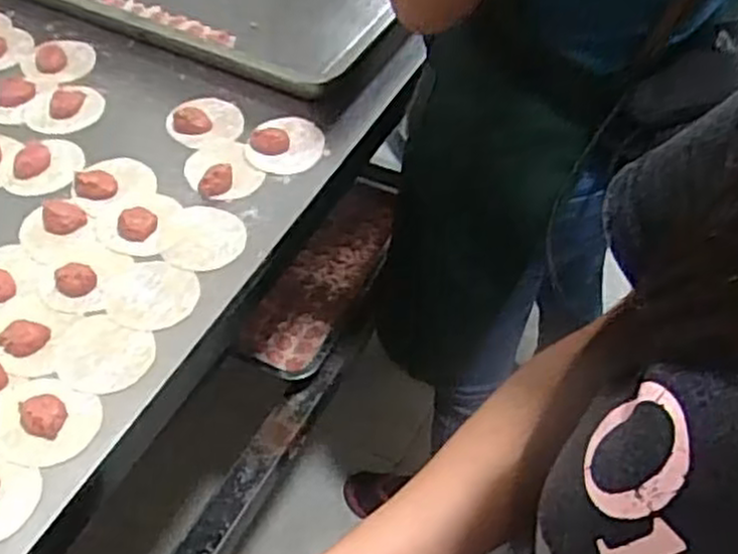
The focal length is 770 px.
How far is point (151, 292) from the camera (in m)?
0.70
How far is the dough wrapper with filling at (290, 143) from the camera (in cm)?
81.6
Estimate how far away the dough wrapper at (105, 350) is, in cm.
67.0
